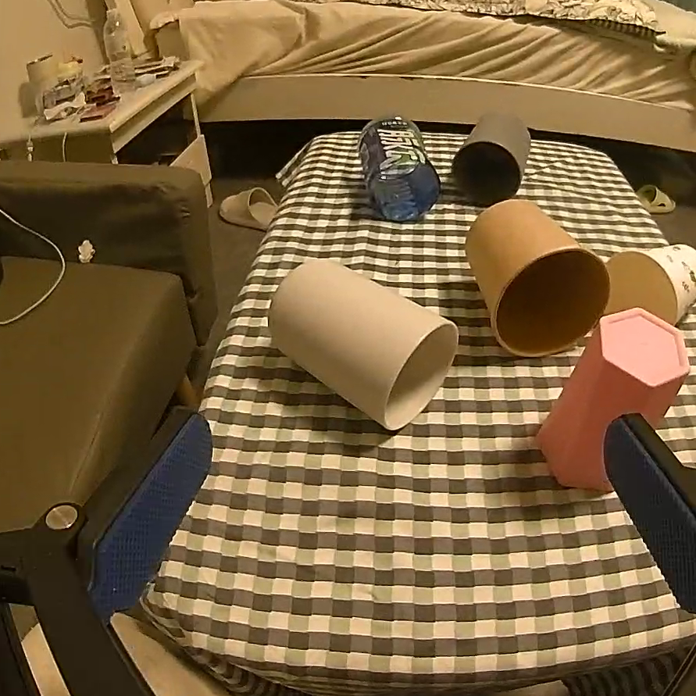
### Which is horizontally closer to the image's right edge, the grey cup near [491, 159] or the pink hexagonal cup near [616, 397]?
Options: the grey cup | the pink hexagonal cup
the pink hexagonal cup

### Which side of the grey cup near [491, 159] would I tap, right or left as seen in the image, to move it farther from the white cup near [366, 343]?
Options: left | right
left

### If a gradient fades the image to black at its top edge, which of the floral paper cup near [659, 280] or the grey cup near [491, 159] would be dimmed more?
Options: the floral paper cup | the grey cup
the grey cup

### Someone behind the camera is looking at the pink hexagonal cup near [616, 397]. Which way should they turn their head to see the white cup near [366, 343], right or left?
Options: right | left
left

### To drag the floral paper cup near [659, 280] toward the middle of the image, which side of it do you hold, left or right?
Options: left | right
left

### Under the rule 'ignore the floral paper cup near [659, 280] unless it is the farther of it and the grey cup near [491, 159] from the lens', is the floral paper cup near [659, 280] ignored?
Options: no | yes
yes

